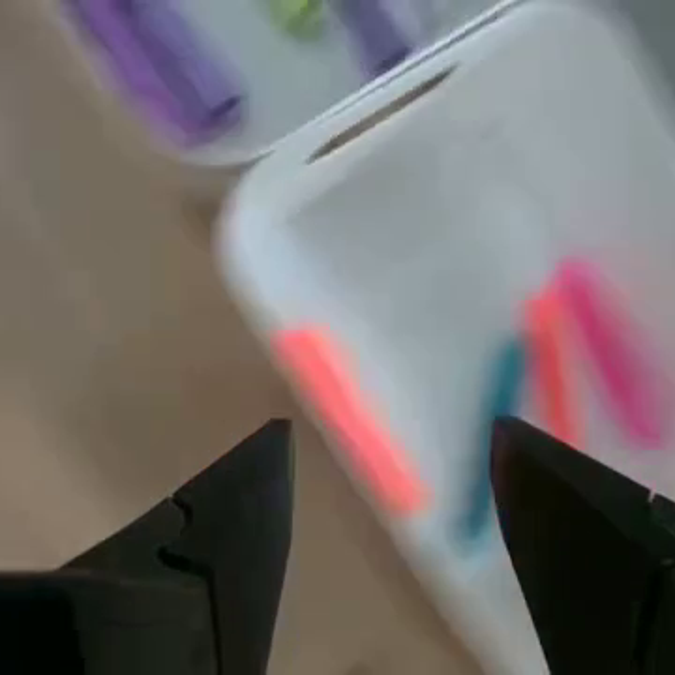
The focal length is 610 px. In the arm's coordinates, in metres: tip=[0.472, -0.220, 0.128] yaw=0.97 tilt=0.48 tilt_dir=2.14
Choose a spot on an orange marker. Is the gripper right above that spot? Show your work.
Orange marker: at (306, 349)
Where the gripper would land: (300, 414)
Error right in the picture ≈ 0.001 m
Error up in the picture ≈ 0.025 m
Picture right, in the arm's axes = (cos(yaw), sin(yaw)) = (cos(0.97), sin(0.97)) = (0.565, 0.825)
Picture up, in the arm's axes = (-sin(yaw), cos(yaw)) = (-0.825, 0.565)
Move = error right × picture right + error up × picture up = 0.001 × (0.565, 0.825) + 0.025 × (-0.825, 0.565) = (-0.020, 0.015) m
Target = tip + move = (0.472, -0.220) + (-0.020, 0.015) = (0.452, -0.205) m
Length of the move = √((-0.020)² + 0.015²) = 0.025 m
Lined up (within 0.02 m)? 0.025 ≥ 0.02, so no
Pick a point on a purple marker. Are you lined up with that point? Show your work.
Purple marker: at (173, 75)
Where the gripper would land: (300, 414)
Error right in the picture ≈ -0.049 m
Error up in the picture ≈ 0.118 m
Picture right, in the arm's axes = (cos(yaw), sin(yaw)) = (cos(0.97), sin(0.97)) = (0.565, 0.825)
Picture up, in the arm's axes = (-sin(yaw), cos(yaw)) = (-0.825, 0.565)
Move = error right × picture right + error up × picture up = -0.049 × (0.565, 0.825) + 0.118 × (-0.825, 0.565) = (-0.125, 0.026) m
Target = tip + move = (0.472, -0.220) + (-0.125, 0.026) = (0.347, -0.194) m
Length of the move = √((-0.125)² + 0.026²) = 0.128 m
Lined up (within 0.02 m)? 0.128 ≥ 0.02, so no
